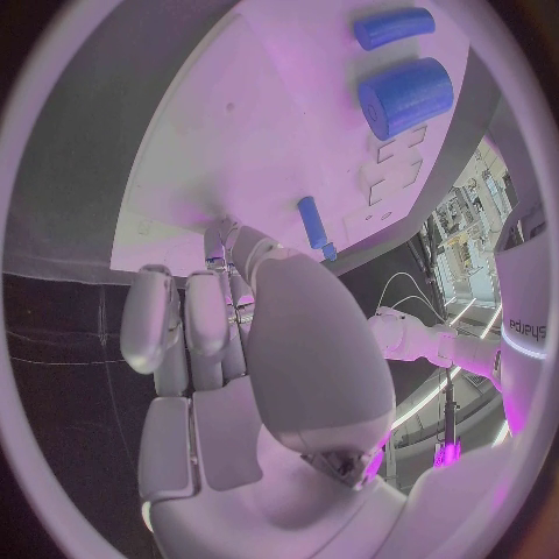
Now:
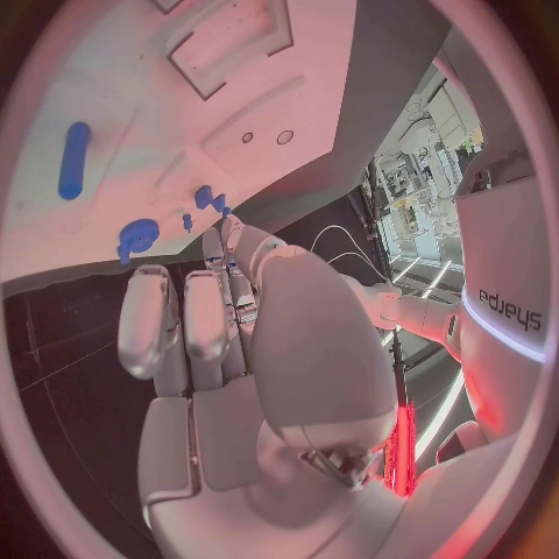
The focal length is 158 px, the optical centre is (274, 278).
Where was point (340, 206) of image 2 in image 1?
[402, 252]
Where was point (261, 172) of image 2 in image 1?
[361, 234]
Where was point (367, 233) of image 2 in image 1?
[426, 277]
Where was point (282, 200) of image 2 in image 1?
[361, 251]
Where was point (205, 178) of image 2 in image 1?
[331, 238]
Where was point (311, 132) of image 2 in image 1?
[398, 208]
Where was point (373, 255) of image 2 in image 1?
[431, 298]
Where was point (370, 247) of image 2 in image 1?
[429, 290]
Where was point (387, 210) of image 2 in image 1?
[441, 248]
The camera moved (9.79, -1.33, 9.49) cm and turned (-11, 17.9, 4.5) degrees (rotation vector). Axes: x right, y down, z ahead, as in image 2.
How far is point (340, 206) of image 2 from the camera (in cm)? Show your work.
In image 1: (402, 252)
Lens distortion: too large to triangulate
Estimated depth: about 66.2 cm
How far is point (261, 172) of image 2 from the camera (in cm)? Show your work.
In image 1: (361, 234)
Lens distortion: too large to triangulate
Estimated depth: about 22.5 cm
